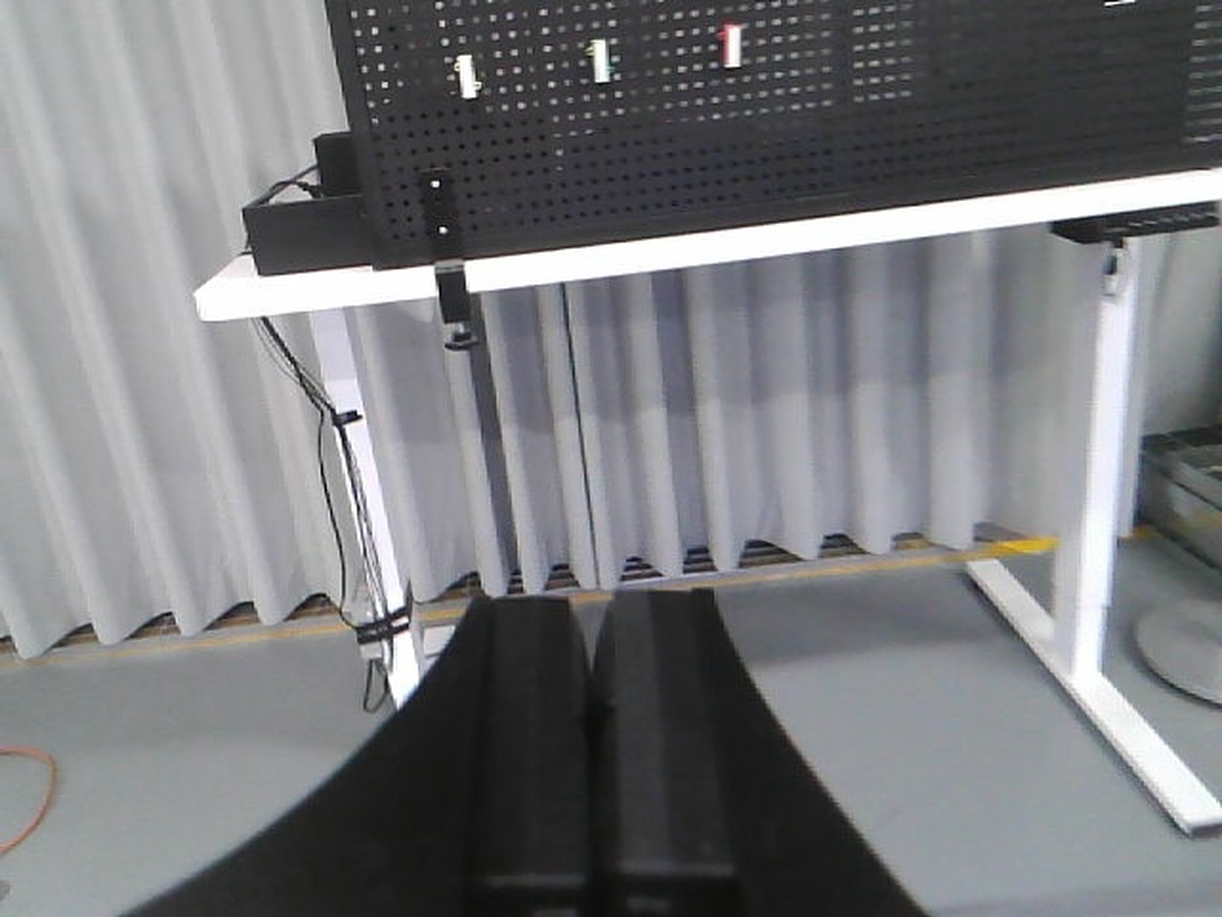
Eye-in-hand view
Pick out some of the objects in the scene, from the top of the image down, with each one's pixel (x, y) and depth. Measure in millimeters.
- black pegboard: [552, 123], 909 mm
- white curtain: [153, 459], 1754 mm

